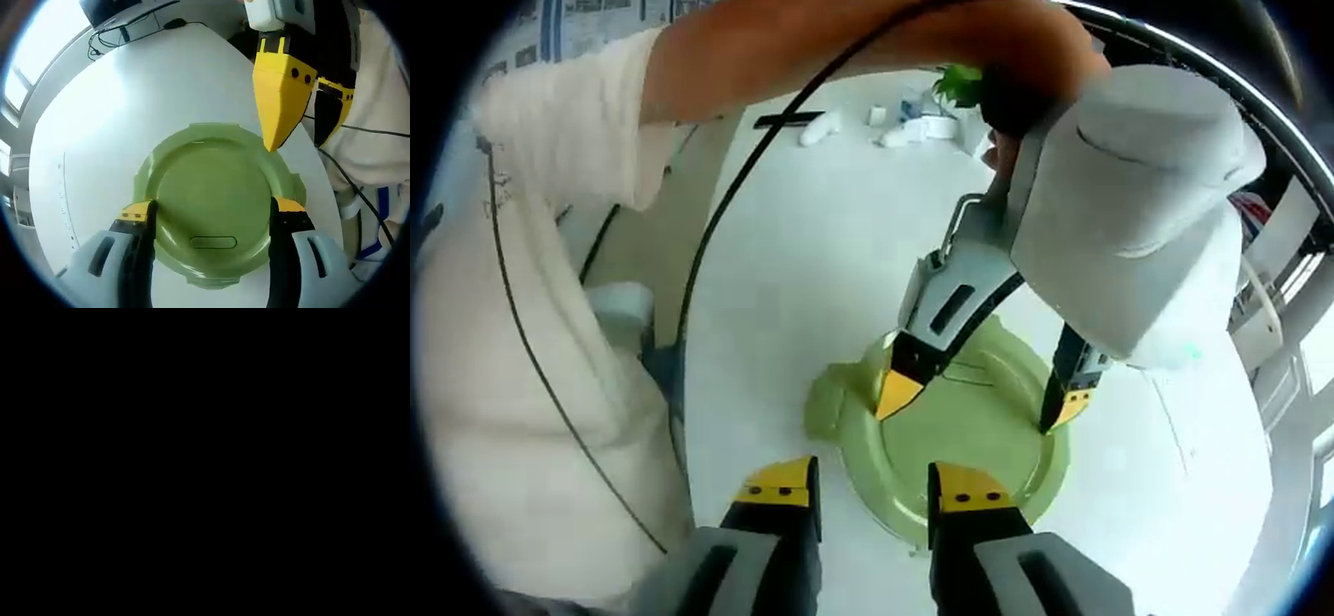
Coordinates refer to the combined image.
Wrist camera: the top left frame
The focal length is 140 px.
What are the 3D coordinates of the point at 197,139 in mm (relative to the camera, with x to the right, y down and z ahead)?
(-12, -7, 135)

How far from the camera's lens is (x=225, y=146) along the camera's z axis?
136 millimetres

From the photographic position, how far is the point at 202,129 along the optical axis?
0.454 ft

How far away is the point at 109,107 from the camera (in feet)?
0.815

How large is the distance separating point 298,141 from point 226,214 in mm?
194

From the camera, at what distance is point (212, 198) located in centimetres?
12.0

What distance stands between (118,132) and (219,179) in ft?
0.735

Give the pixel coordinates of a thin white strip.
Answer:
(61, 198)

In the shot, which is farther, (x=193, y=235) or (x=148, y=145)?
(x=148, y=145)

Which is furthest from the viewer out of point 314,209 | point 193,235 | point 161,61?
point 161,61

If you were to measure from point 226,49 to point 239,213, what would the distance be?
389 millimetres

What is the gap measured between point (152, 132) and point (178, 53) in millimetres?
249

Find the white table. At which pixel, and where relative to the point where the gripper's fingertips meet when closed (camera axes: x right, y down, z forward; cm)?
(128, 109), offset (-16.9, -12.9, 11.9)

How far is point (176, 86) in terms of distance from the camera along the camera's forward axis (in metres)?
0.259

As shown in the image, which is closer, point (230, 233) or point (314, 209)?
point (230, 233)

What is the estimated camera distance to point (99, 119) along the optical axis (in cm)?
23.8

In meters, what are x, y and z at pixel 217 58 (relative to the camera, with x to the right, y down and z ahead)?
(0.022, -0.223, 0.292)

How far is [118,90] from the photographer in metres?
0.266

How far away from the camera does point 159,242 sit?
100 mm

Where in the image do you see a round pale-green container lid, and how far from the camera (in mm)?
[211, 183], 125 mm
